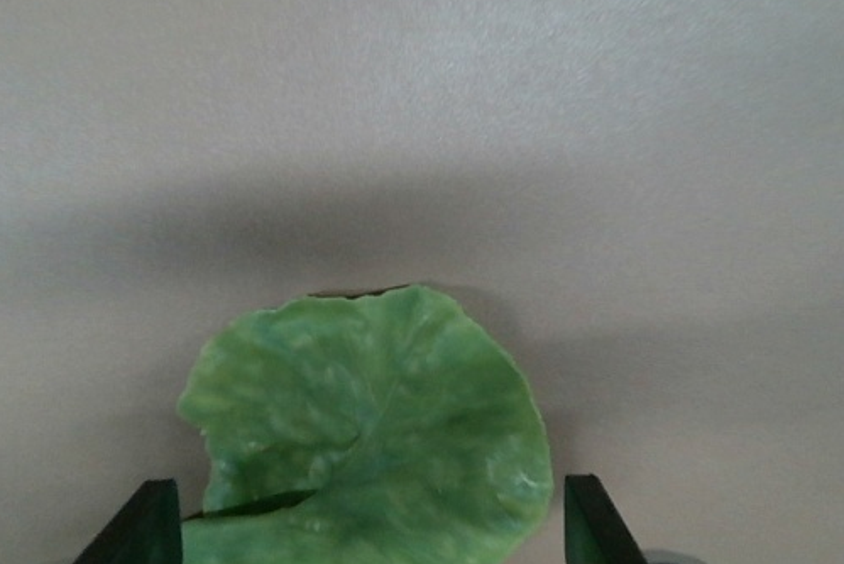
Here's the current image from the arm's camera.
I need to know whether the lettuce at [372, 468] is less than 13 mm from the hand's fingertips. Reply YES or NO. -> NO
